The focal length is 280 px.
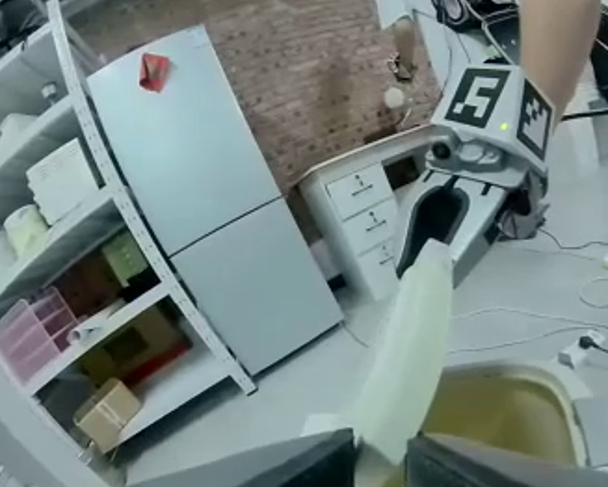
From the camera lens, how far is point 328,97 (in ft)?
6.099

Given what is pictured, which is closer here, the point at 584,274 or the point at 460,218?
the point at 460,218

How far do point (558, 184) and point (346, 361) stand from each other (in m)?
2.083

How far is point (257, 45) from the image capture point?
174.0 centimetres

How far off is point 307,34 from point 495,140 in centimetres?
213.2

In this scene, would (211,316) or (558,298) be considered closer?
(558,298)

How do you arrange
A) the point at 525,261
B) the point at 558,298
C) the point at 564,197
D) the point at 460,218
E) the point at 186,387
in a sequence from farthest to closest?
the point at 564,197 > the point at 186,387 > the point at 525,261 > the point at 558,298 > the point at 460,218

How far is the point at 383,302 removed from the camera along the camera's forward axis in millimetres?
1365

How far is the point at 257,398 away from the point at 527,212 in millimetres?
1237

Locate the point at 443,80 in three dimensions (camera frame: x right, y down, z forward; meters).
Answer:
(1.046, -1.373, 1.980)

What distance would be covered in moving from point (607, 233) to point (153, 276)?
1998mm

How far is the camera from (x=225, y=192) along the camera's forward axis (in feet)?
3.855

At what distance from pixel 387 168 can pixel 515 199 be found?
1784mm

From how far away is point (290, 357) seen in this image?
1.303 metres

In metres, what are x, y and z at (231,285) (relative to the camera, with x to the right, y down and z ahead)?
(-0.310, 0.172, 1.203)

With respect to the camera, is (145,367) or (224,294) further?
(145,367)

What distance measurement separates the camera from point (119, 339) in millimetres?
1525

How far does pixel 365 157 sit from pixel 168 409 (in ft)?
4.875

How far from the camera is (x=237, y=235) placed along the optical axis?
1.195 m

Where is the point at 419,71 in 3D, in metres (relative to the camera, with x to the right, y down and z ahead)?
(0.825, -1.392, 1.957)

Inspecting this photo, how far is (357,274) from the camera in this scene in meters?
1.475

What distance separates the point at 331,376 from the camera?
101.7cm

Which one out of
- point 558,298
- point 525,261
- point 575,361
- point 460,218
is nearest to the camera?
point 460,218
